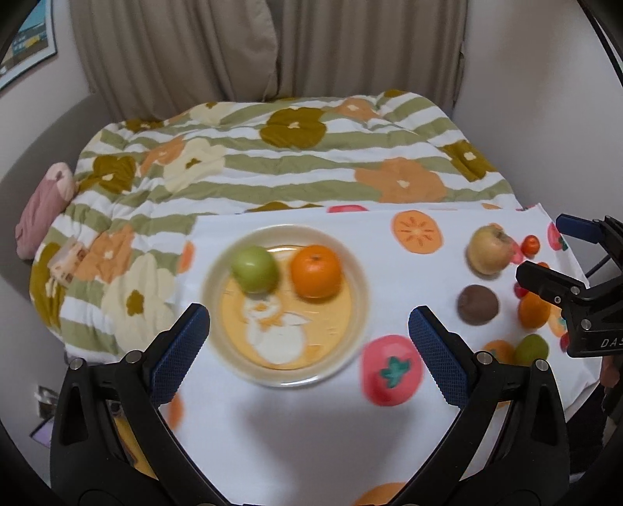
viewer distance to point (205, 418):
0.188 m.
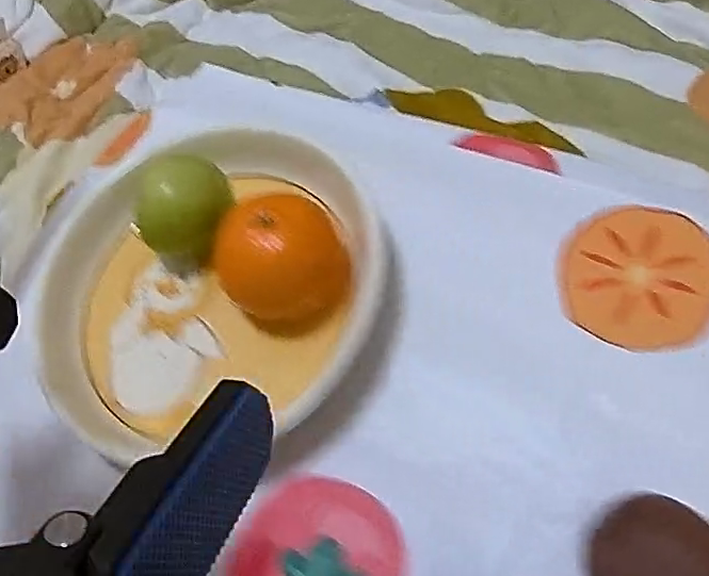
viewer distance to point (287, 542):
0.273 m.
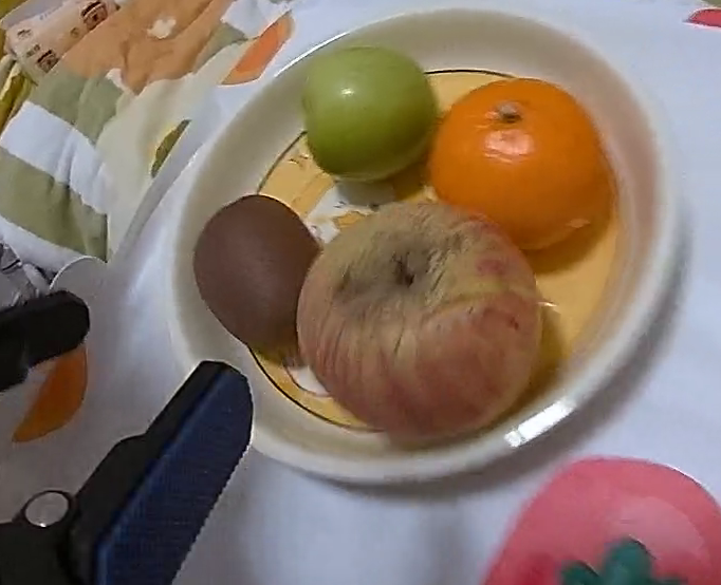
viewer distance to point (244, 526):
0.234 m.
